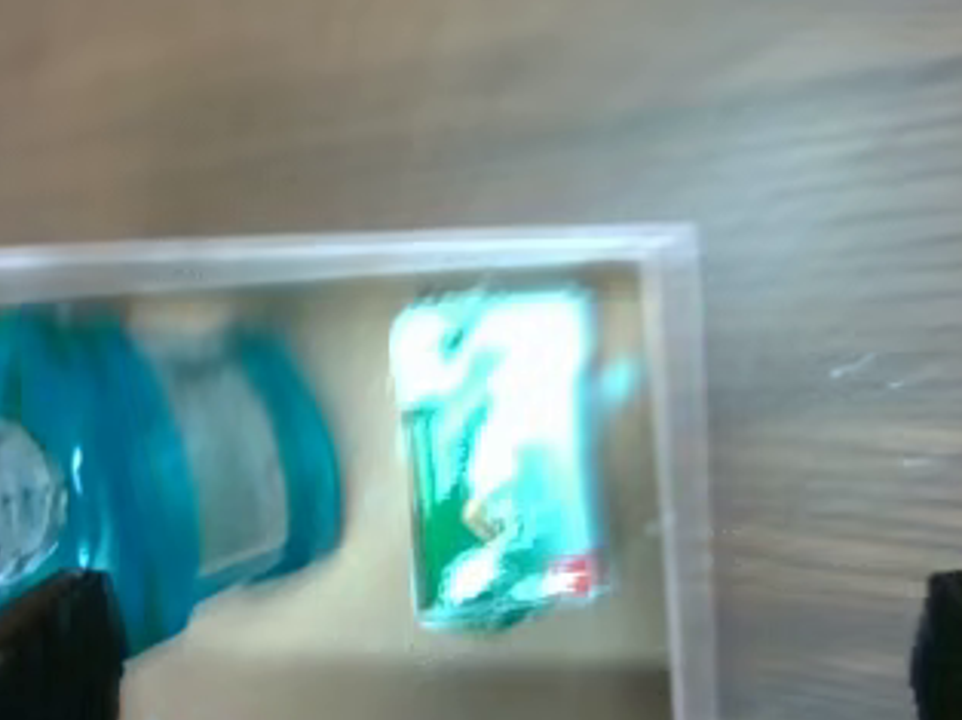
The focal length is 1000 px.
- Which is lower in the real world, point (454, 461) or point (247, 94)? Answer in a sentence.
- It's point (247, 94).
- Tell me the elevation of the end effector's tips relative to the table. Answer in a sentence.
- I'd estimate 8.4 in.
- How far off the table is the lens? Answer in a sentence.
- It's 12.3 in up.
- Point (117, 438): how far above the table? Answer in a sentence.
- Its height is 5.1 in.
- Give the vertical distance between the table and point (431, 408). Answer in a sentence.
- It's 1.2 in up.
